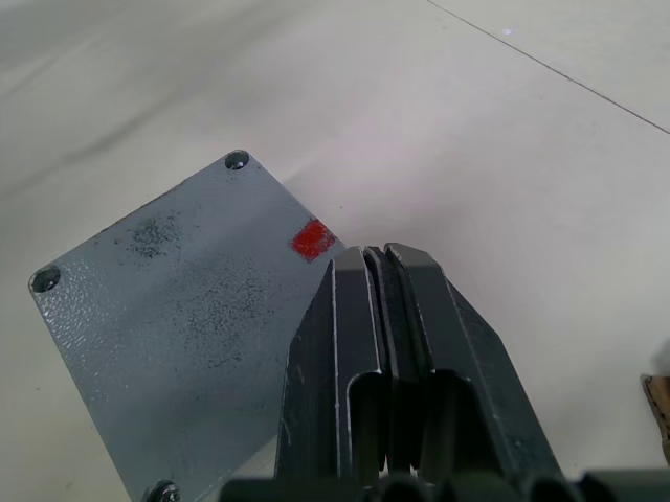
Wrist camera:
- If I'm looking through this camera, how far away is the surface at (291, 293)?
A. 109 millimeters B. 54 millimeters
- A
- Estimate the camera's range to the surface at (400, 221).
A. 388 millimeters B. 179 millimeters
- B
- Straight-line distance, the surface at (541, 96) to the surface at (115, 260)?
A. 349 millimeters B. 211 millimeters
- B
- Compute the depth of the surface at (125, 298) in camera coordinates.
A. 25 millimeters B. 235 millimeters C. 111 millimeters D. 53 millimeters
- C
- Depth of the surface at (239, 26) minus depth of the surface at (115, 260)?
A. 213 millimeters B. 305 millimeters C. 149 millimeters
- C
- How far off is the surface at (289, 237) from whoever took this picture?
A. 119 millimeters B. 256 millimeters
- A
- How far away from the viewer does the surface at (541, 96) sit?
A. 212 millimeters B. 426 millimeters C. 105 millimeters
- A
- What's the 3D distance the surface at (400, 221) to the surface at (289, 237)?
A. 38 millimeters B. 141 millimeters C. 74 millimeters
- C
